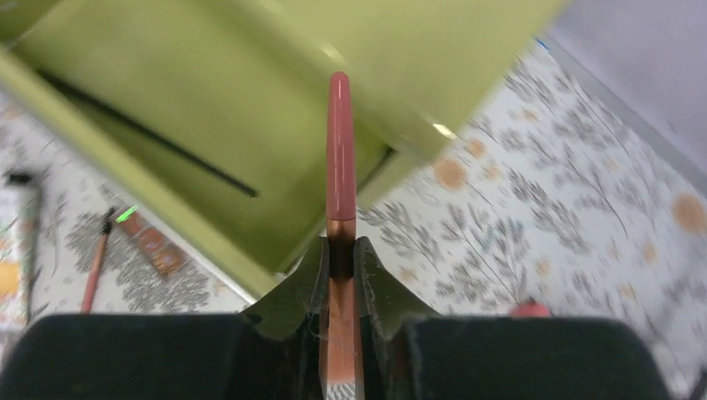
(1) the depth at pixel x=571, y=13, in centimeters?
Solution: ~39.6cm
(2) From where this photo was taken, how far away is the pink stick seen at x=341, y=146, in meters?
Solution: ~0.139m
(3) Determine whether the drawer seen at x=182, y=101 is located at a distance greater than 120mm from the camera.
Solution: Yes
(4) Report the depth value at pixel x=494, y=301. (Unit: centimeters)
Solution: ~35.2cm
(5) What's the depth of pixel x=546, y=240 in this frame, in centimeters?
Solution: ~37.2cm
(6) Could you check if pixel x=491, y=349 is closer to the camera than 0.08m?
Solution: Yes
